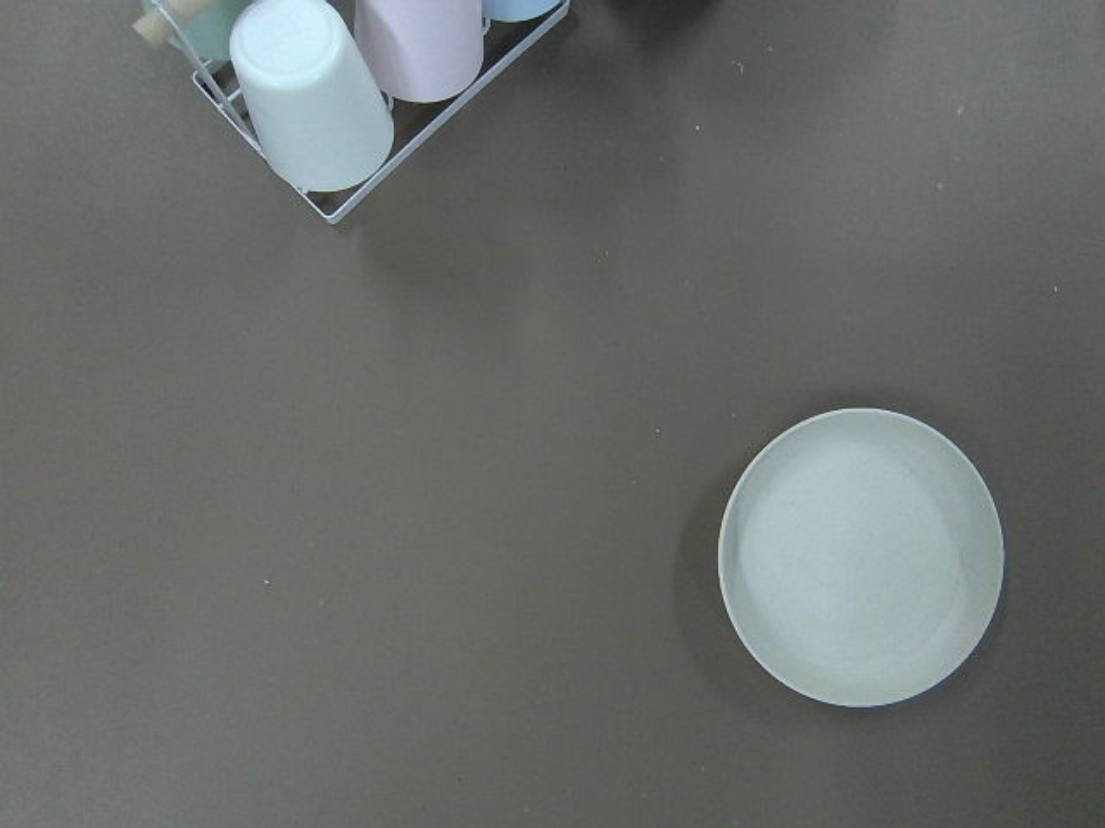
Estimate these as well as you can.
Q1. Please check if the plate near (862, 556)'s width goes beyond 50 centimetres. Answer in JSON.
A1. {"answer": false}

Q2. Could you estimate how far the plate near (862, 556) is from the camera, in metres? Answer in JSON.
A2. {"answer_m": 0.559}

